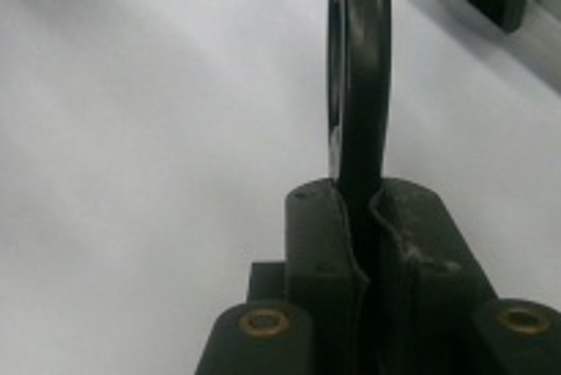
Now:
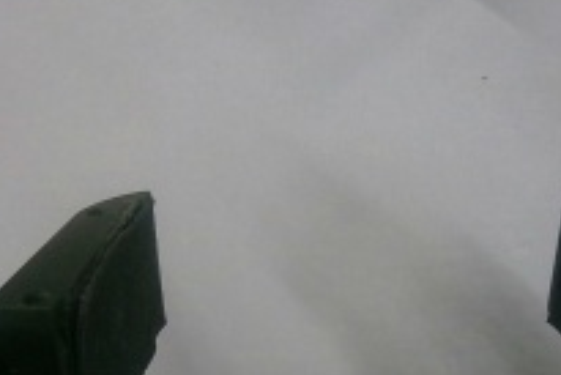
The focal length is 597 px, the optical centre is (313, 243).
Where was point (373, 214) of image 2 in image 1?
out of view
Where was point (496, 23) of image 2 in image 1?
out of view
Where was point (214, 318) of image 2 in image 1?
out of view
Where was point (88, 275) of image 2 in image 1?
on the gripper
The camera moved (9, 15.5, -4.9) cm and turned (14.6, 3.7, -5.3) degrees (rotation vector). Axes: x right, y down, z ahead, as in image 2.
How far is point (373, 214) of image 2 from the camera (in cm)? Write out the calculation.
In image 1: out of view, so can't triangulate
Depth by eye ≈ 13.7 cm
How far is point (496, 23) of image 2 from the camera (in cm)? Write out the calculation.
In image 1: out of view, so can't triangulate
Depth by eye ≈ 14.6 cm
